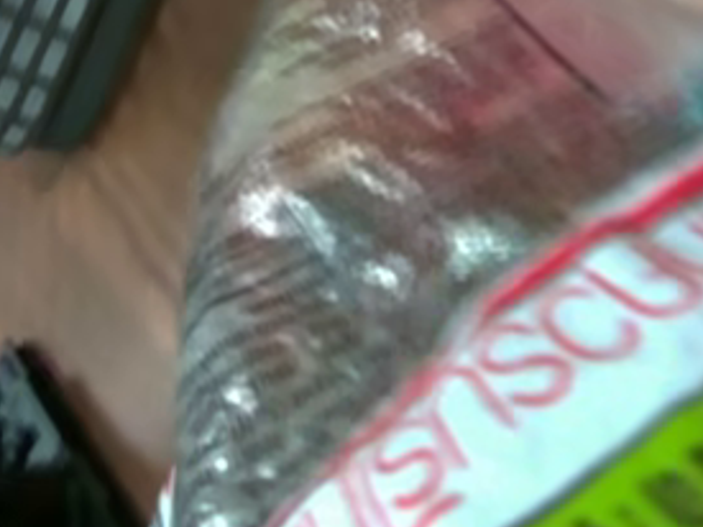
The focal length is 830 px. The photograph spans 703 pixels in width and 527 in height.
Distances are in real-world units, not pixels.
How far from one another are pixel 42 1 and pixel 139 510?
1.070 feet

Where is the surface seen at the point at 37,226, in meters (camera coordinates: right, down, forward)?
(-0.237, -0.028, 0.622)

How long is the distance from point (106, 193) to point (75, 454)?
0.579 ft

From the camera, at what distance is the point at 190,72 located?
539 mm

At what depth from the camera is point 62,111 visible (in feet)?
1.885

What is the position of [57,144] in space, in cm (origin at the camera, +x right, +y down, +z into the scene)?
(-21.4, -8.7, 59.6)

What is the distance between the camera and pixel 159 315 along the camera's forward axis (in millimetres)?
516

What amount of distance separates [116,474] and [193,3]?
310 millimetres

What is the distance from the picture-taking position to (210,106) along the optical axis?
52.1 centimetres

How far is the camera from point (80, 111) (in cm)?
58.4

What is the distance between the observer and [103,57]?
57.7 centimetres

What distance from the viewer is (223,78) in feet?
1.699

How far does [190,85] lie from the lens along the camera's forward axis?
537 millimetres

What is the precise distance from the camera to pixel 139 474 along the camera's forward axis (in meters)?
0.503

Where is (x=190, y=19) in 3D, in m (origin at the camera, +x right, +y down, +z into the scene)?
(-0.110, -0.166, 0.552)
